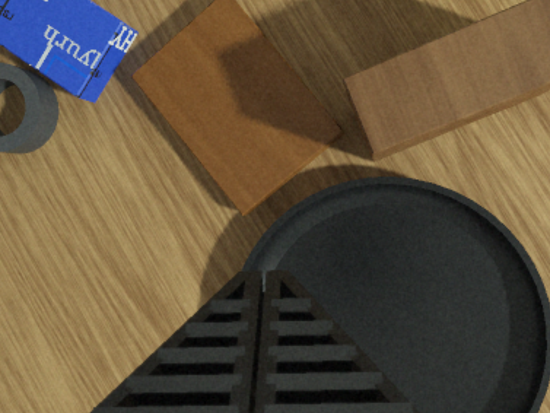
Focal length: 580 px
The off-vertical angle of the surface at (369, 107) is 90°.
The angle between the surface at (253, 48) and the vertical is 90°.
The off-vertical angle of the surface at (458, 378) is 90°.
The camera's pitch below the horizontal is 80°.
